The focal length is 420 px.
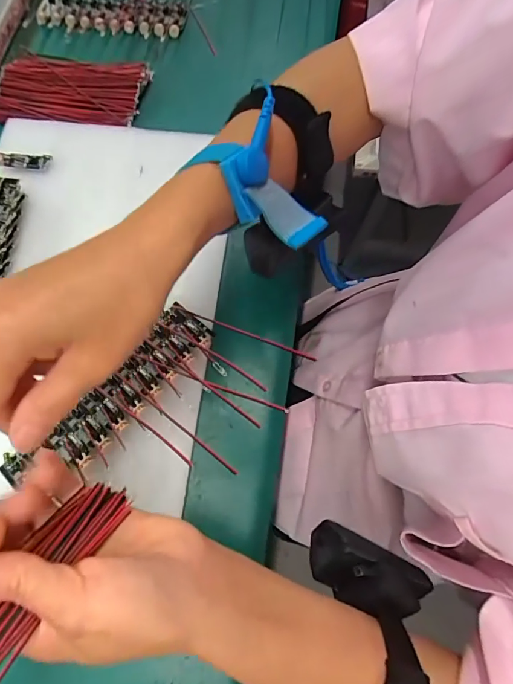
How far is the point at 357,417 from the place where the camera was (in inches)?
15.52

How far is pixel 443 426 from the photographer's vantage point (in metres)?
0.236

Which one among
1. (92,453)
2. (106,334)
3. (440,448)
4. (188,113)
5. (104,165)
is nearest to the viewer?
(106,334)

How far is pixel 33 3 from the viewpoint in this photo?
0.426 metres

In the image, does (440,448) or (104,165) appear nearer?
(440,448)

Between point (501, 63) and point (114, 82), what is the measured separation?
0.310m

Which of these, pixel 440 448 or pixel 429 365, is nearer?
pixel 440 448

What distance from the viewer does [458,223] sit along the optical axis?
30.1 cm

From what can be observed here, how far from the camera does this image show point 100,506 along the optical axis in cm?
19.6

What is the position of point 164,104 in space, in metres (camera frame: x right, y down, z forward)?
(-0.090, -0.226, 0.383)

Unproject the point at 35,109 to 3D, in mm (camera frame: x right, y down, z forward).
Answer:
(-209, -219, 363)

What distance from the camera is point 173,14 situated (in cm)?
41.9

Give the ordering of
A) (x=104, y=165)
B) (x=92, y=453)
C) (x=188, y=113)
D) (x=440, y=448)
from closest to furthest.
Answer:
(x=440, y=448)
(x=92, y=453)
(x=104, y=165)
(x=188, y=113)

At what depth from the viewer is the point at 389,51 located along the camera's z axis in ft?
0.782

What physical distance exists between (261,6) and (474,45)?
0.320 m

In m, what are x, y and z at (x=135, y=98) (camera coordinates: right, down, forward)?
(-0.114, -0.224, 0.367)

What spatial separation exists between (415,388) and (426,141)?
14.6 cm

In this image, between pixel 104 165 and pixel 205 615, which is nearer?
pixel 205 615

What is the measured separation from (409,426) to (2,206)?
0.320 meters

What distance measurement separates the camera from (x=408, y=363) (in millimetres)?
275

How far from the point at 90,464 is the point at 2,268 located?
0.164 m

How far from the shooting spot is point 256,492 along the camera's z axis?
29.6cm

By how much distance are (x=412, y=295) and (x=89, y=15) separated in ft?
1.417
